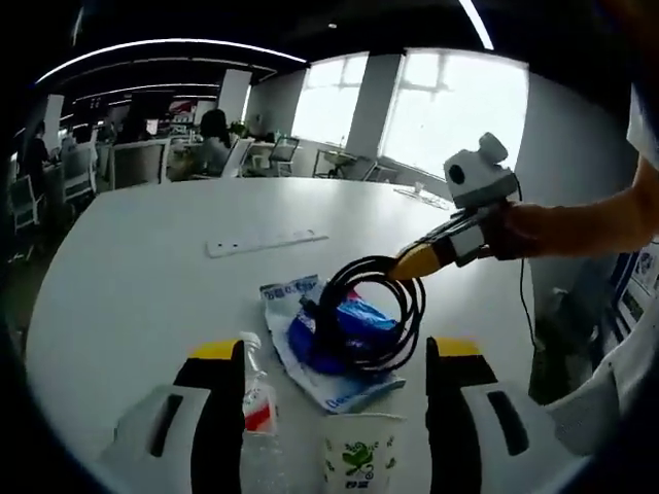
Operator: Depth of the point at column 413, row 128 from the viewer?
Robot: 8 feet
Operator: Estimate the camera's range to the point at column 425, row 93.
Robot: 7 feet
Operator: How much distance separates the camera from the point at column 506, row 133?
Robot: 5 feet
